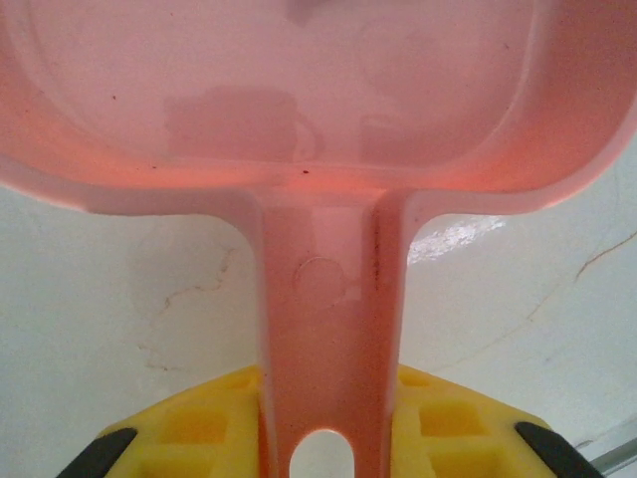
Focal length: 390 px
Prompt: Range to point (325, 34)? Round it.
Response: The depth of point (325, 34) is 0.09 m.

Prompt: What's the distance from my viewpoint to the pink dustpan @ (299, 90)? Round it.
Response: The range from the camera to the pink dustpan @ (299, 90) is 0.09 m.

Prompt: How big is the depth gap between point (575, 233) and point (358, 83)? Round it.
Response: Along the optical axis, point (575, 233) is offset behind point (358, 83) by 0.02 m.

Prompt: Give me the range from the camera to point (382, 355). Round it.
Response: In camera coordinates, point (382, 355) has a depth of 0.07 m.

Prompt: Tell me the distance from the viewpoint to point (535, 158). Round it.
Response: From where the picture was taken, point (535, 158) is about 0.09 m away.

